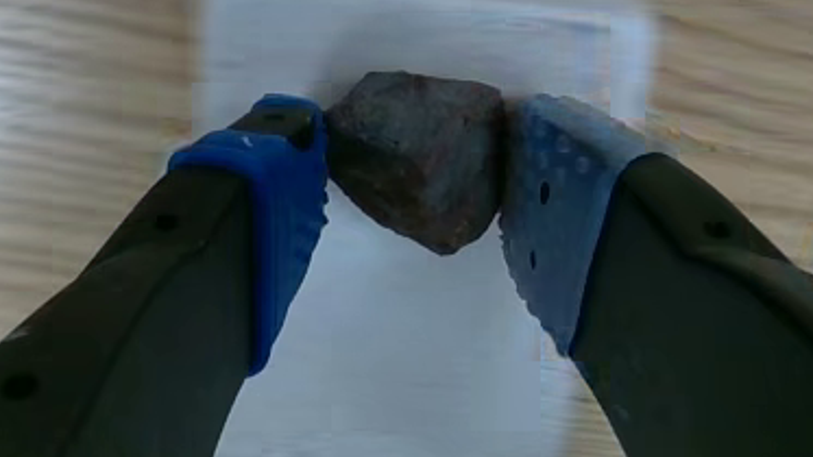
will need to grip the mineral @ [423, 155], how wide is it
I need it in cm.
About 2.8 cm.
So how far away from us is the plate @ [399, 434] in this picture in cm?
About 14.6 cm.
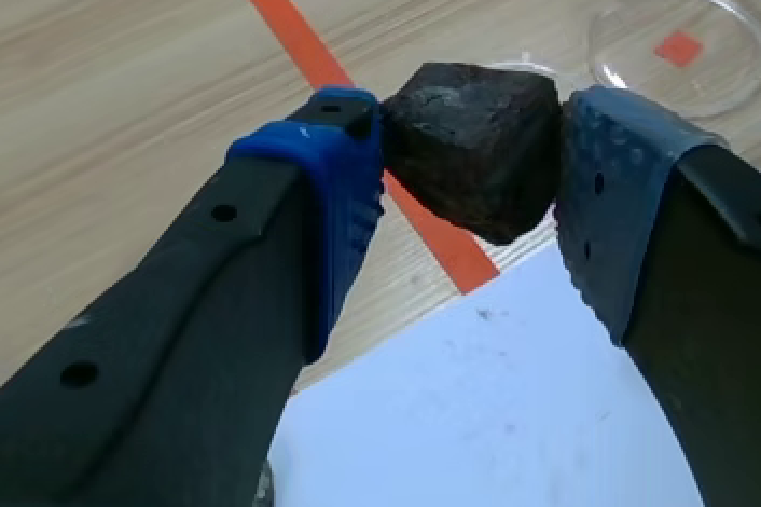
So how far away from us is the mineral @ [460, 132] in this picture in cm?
About 13.1 cm.
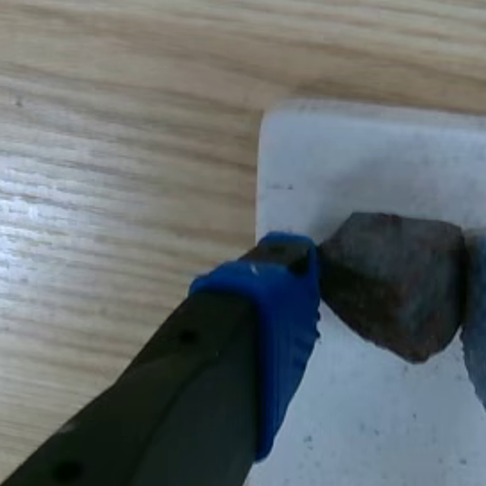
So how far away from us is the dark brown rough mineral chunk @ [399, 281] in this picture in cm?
About 12.9 cm.
